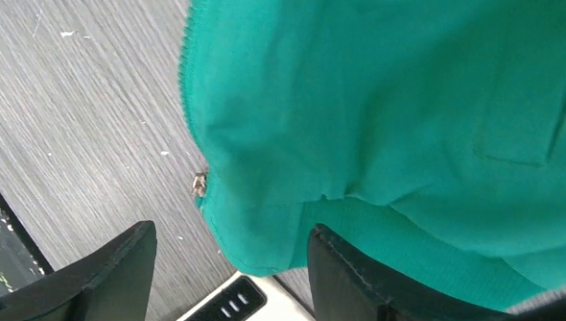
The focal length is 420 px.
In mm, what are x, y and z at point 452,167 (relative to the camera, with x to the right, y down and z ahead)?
(62, 3, 160)

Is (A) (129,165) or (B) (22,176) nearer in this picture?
(A) (129,165)

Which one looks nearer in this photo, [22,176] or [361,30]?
[361,30]

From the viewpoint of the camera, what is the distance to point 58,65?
0.690 feet

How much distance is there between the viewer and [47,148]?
9.04 inches

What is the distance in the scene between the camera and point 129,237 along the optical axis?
0.391 feet

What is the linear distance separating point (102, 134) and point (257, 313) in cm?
12.7

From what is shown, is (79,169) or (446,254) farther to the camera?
(79,169)

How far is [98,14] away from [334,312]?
174 mm

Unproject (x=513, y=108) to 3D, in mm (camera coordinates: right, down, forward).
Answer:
(75, -17, 145)

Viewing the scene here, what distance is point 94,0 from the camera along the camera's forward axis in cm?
19.4

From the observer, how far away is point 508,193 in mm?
152

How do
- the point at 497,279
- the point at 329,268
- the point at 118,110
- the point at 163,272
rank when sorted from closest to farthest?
the point at 329,268 → the point at 497,279 → the point at 118,110 → the point at 163,272

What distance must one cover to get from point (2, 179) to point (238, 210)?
0.179 meters

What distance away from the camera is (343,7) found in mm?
140

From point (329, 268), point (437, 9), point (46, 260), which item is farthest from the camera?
point (46, 260)

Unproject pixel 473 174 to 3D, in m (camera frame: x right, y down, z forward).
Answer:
(0.068, 0.005, 0.157)

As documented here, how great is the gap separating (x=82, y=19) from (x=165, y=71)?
0.050 m

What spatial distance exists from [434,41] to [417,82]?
1.4 cm

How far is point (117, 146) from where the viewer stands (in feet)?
0.711

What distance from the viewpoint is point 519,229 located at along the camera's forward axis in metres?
0.151

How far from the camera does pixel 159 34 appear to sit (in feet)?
0.629

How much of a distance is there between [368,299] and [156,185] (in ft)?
0.529
